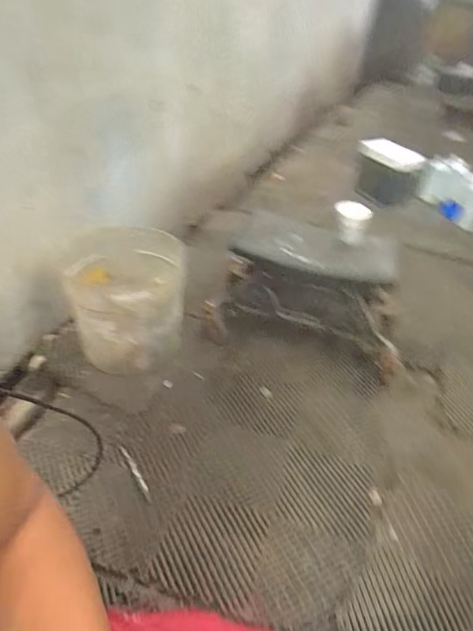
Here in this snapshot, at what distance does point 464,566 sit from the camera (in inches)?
35.77

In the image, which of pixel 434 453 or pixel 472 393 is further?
pixel 472 393

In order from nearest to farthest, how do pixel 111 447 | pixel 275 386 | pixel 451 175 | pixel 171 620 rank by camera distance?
pixel 171 620 < pixel 111 447 < pixel 275 386 < pixel 451 175

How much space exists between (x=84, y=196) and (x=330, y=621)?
3.626ft

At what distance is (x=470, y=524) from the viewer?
984mm

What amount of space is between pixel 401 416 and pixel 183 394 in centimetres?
58.0

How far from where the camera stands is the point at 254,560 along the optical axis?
2.910 feet

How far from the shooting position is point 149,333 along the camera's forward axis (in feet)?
3.704

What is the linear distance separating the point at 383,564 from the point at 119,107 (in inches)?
50.33

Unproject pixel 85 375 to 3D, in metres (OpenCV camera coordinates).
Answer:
(-0.389, 0.155, 1.179)

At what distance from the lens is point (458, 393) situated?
51.05 inches

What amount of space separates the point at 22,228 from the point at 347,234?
85.2 cm

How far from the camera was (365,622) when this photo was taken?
816 millimetres

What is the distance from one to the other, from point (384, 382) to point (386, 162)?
1466 mm

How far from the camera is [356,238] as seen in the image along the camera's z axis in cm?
131.2

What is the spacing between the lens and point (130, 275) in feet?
4.133

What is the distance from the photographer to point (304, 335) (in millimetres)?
1307

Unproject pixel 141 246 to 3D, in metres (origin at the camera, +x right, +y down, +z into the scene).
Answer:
(-0.261, -0.191, 1.262)

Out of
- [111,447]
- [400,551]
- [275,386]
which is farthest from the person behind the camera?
[275,386]

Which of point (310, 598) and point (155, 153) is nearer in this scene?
point (310, 598)

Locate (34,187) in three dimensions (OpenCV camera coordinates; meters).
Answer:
(-0.484, -0.307, 1.096)

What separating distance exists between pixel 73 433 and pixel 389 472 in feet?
2.429
